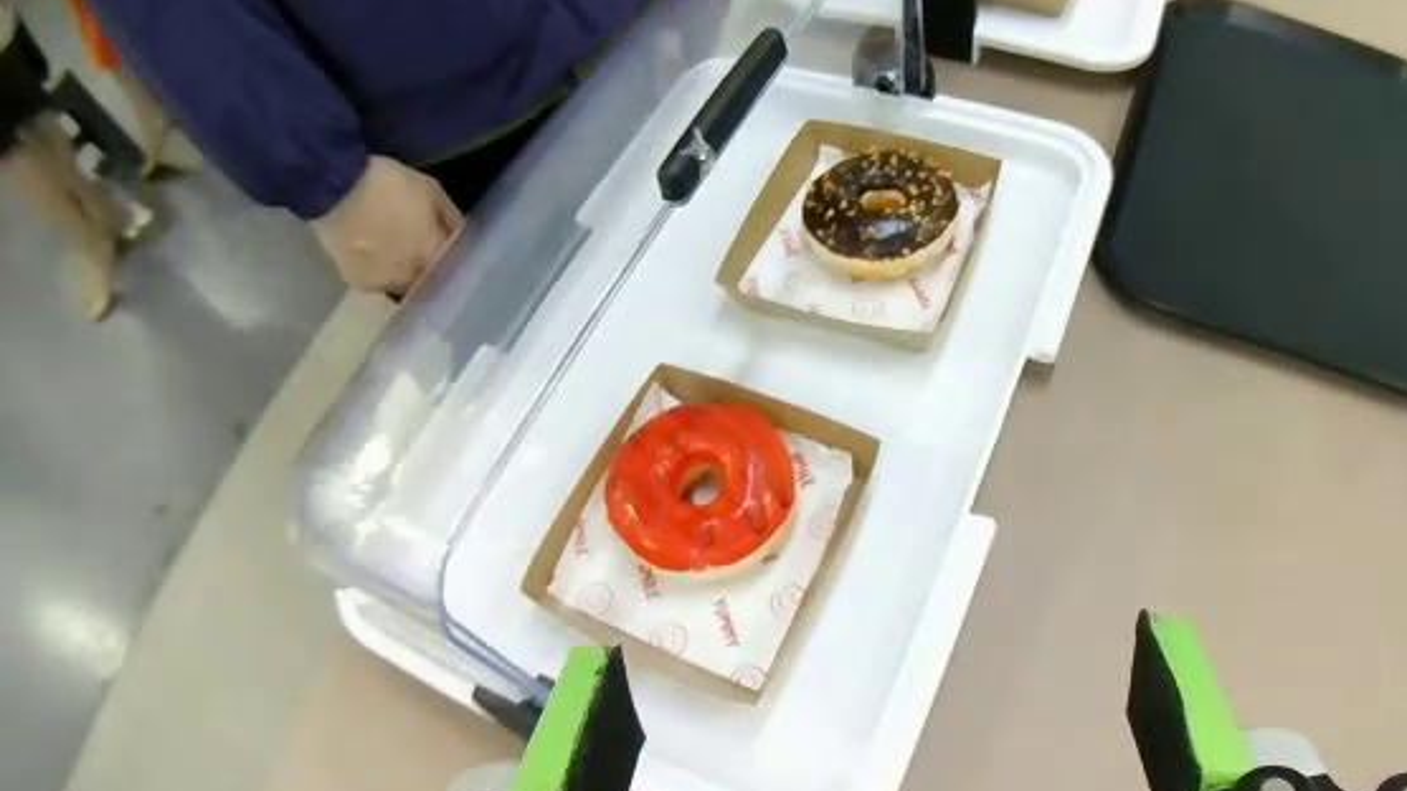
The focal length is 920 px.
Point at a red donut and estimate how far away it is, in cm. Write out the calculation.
Position in the image: (700, 488)
Edges: (607, 490), (797, 490)
Span in pixels = 797 − 607 = 190 px
Real span ≈ 9.3 cm
Distance from the camera = focal length × real span ÷ span in pixels = 920 × 9.3 ÷ 190 = 45.0 cm
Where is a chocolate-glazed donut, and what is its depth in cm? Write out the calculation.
Position in the image: (880, 211)
Edges: (802, 212), (957, 212)
Span in pixels = 957 − 802 = 155 px
Real span ≈ 9.1 cm
Distance from the camera = focal length × real span ÷ span in pixels = 920 × 9.1 ÷ 155 = 54.0 cm
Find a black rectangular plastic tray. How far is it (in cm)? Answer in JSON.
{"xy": [1286, 216], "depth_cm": 54.8}
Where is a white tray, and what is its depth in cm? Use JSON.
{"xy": [792, 774], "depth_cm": 38.9}
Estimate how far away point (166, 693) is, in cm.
133.8
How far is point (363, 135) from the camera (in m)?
0.62
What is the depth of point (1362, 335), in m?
0.49
